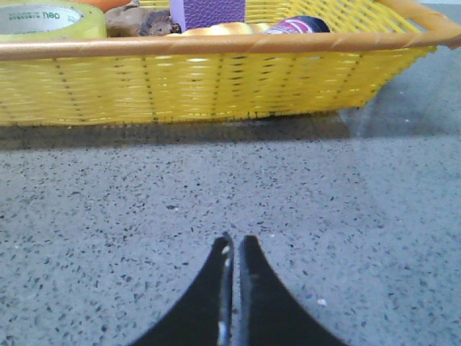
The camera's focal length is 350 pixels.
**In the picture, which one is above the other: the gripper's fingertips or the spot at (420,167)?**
The spot at (420,167) appears above the gripper's fingertips in the picture.

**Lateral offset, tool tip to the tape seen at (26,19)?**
16.7 centimetres left, more or less.

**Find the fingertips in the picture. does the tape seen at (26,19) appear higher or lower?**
In the picture, the tape seen at (26,19) appears higher than the fingertips.

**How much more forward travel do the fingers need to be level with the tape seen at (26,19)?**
The tape seen at (26,19): 21.9 centimetres.

